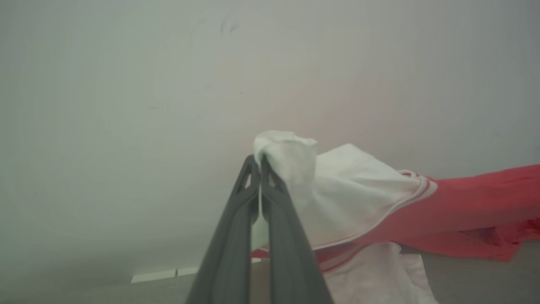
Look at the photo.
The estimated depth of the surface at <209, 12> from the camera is 9.9 inches.
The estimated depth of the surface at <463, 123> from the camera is 14.9 inches.
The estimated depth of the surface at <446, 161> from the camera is 16.3 inches.
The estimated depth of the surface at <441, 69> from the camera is 12.9 inches.
